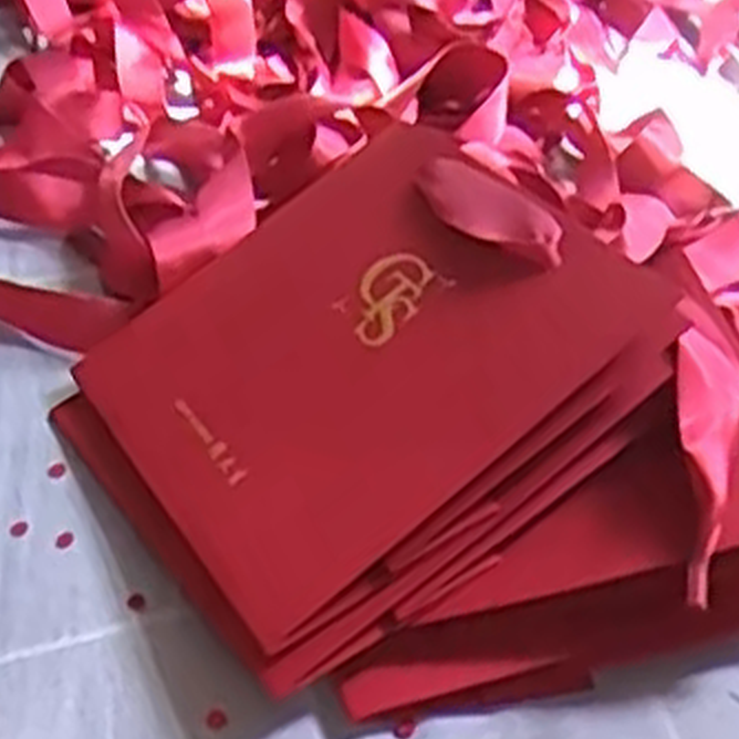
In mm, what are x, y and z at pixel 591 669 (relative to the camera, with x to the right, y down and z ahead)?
(59, 79, 341)

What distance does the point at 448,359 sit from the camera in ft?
1.124

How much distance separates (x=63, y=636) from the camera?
1.093ft

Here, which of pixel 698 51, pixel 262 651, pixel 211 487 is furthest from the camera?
pixel 698 51

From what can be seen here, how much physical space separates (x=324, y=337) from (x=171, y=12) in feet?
1.115

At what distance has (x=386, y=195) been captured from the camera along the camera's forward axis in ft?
1.301

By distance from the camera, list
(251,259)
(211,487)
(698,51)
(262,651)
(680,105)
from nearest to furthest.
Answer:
(262,651), (211,487), (251,259), (680,105), (698,51)

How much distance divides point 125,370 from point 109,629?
89 millimetres

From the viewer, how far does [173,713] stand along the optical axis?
31.9 cm

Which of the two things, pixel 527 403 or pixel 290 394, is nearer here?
pixel 527 403

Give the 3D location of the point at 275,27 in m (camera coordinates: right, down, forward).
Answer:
(-0.048, -0.176, 0.626)

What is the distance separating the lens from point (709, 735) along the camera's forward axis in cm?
33.2

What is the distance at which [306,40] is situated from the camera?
0.611 metres

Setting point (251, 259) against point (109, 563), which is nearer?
point (109, 563)

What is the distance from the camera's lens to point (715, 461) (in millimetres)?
333

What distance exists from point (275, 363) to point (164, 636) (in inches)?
3.23

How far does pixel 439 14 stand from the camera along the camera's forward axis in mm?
613

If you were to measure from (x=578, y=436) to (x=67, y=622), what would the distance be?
0.473 feet

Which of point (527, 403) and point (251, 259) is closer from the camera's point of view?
point (527, 403)

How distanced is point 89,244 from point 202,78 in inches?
5.84

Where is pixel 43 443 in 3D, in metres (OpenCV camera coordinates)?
(-0.102, 0.023, 0.390)

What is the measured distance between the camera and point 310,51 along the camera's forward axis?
1.978ft

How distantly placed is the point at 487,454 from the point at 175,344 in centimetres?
11.9
